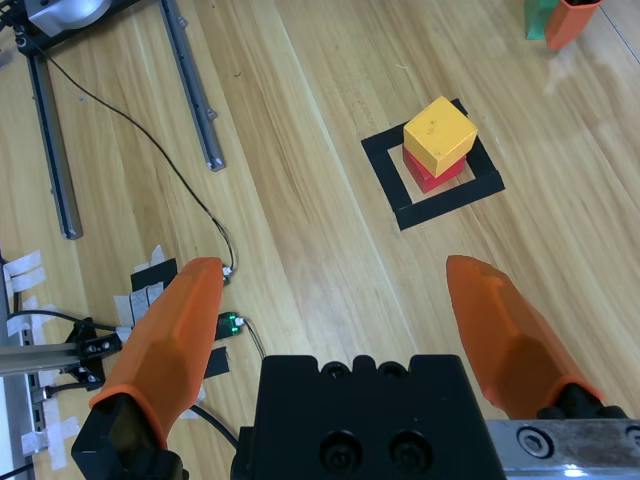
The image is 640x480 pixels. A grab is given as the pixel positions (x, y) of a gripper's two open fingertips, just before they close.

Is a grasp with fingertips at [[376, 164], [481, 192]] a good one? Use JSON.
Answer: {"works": false, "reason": "slips"}

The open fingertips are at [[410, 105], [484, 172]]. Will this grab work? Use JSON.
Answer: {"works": true}

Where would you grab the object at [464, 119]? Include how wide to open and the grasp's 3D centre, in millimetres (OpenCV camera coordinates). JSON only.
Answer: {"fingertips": [[384, 138], [490, 163]], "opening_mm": 88, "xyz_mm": [97, -82, 326]}

